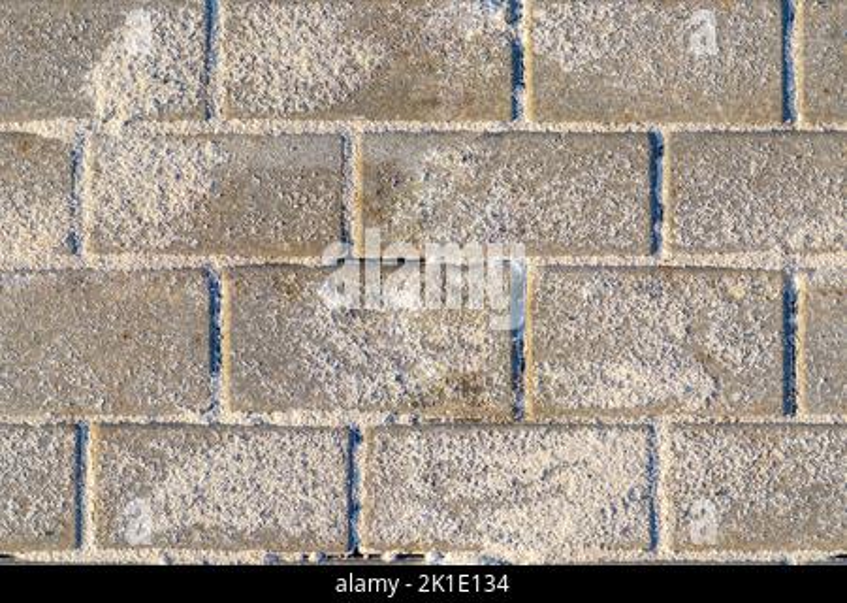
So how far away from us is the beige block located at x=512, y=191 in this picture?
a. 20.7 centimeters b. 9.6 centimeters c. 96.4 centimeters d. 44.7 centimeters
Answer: c.
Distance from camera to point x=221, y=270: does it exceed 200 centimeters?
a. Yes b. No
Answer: b.
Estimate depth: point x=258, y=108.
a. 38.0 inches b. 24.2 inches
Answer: a.
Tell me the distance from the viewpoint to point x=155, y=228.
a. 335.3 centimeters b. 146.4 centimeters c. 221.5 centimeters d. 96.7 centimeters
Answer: d.
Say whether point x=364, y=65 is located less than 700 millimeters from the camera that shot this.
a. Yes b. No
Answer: b.
